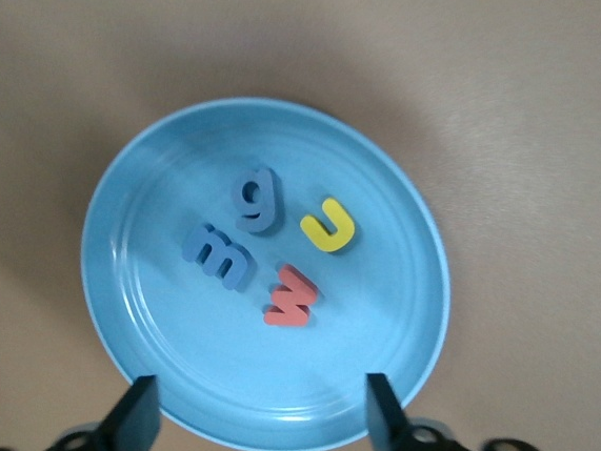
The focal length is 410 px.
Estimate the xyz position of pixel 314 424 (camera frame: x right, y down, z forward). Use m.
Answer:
(0.008, 0.115, 0.231)

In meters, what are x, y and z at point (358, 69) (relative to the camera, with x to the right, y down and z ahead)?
(0.028, -0.075, 0.199)

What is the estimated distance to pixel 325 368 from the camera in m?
0.233

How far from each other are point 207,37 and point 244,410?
211mm

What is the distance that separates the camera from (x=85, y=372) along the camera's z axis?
0.274m

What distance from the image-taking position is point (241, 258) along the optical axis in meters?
0.223

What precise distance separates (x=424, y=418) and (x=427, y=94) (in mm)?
180

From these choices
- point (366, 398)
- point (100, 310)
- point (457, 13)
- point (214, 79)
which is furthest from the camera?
point (100, 310)

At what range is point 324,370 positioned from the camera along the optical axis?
0.766 ft

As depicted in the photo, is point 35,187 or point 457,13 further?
point 35,187

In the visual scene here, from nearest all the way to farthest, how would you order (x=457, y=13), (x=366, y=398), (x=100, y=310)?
(x=366, y=398) → (x=457, y=13) → (x=100, y=310)

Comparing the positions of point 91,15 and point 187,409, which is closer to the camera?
point 91,15

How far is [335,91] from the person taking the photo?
203 mm

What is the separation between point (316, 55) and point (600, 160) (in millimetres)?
141

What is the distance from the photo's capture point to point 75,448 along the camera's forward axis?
0.333 feet

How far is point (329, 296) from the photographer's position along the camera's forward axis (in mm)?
224

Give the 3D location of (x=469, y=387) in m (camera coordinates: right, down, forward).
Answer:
(0.095, 0.091, 0.227)

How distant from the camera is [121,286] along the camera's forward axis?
0.777 ft

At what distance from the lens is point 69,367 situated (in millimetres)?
275

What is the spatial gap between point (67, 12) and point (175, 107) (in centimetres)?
7.7

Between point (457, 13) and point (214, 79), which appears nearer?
point (457, 13)

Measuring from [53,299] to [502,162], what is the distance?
28.1cm

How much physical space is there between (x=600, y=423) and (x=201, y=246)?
0.775ft
